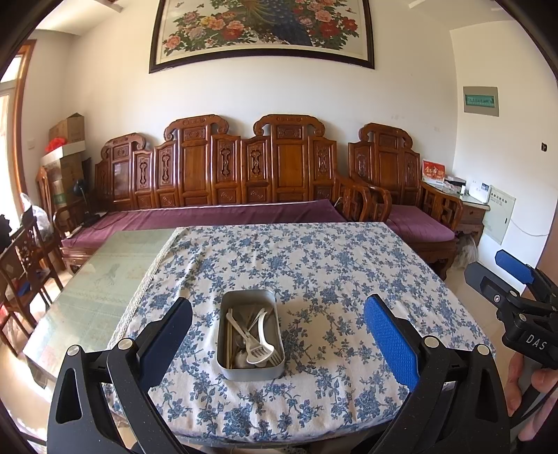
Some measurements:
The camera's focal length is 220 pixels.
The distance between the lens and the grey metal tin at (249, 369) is 31.6 centimetres.
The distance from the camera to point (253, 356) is 35.3 centimetres.
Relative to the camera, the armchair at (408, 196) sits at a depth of 158.2 centimetres.
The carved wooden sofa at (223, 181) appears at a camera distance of 149.8 centimetres.
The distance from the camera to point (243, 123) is 142.1 centimetres.
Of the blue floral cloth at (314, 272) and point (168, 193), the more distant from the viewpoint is point (168, 193).
